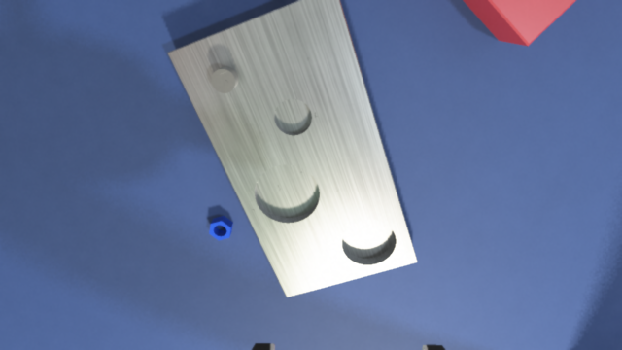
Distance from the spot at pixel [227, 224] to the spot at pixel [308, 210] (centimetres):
5
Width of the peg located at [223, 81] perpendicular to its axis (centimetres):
1
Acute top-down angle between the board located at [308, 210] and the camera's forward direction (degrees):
22
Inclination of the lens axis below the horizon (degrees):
66
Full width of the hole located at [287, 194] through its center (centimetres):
4
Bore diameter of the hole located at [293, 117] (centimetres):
2
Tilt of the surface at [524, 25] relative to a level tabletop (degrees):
0
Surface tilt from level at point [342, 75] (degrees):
0
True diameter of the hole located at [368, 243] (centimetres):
3
